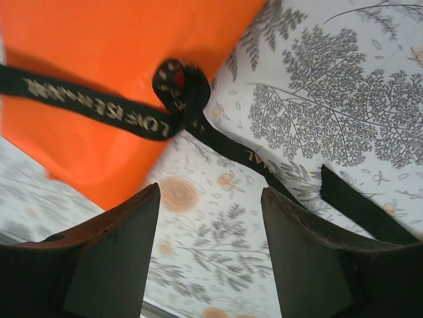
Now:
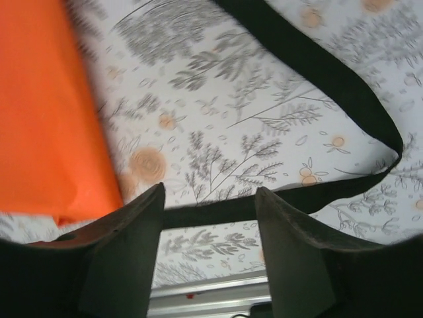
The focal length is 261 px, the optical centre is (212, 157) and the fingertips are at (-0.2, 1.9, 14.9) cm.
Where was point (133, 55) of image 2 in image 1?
[248, 116]
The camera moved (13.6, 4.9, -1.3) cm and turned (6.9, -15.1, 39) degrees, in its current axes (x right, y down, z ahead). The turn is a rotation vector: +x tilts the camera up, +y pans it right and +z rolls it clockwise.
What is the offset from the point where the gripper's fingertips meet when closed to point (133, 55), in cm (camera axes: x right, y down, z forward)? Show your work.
In image 1: (248, 116)
Lens distortion: small
Without the rotation = (248, 116) rotated by (-6.9, 15.1, -39) degrees = (290, 107)
Disparity in x = 290 - 133 = 157 px
Pixels from centre = 290 - 212 = 78 px
Depth = (focal length * move right - pixels from centre * move ahead) / disparity = (261 * 13.6 - 78 * (-1.3)) / 157 = (3549.6 - (-101.4)) / 157 = 3651 / 157 = 23.3 cm
Right of the camera ≈ -7.1 cm
Down from the camera ≈ -9.2 cm
From the fingertips = (right, down, depth) - fingertips = (-7.1, -9.2, 23.3) - (-0.2, 1.9, 14.9) = (-6.9, -11.1, 8.4) cm
Between the fingers? no
